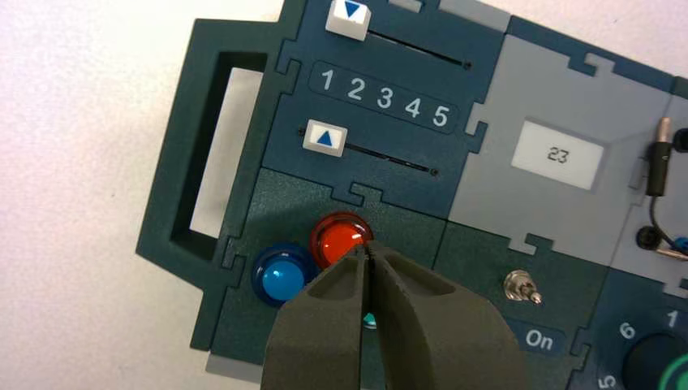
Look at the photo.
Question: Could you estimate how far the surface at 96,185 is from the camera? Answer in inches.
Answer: 9.8 inches

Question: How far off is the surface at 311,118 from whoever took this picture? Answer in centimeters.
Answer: 17.1 centimeters

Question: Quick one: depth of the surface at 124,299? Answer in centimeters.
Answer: 25.9 centimeters

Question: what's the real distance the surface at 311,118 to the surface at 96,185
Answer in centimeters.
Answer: 18.1 centimeters

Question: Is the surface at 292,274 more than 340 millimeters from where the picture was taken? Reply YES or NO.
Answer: NO

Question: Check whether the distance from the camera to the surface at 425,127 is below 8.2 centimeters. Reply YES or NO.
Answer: NO

